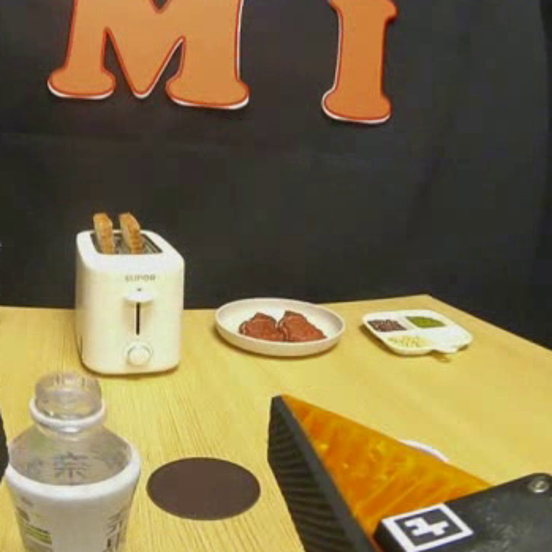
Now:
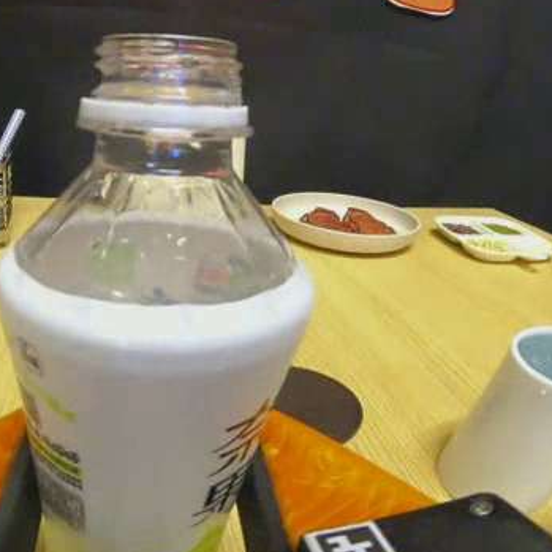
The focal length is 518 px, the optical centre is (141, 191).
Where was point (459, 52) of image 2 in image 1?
[394, 157]
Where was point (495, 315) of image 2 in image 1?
[403, 406]
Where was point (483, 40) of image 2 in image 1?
[417, 142]
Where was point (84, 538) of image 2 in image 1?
out of view
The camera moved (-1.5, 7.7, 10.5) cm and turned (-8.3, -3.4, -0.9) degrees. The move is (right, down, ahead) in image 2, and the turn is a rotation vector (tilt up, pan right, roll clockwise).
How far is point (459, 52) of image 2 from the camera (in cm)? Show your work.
Same point in image 1: (394, 157)
Lens distortion: too large to triangulate
Depth by eye: about 74.7 cm
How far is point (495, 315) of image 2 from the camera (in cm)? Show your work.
Same point in image 1: (403, 406)
Lens distortion: too large to triangulate
Depth by eye: about 36.4 cm
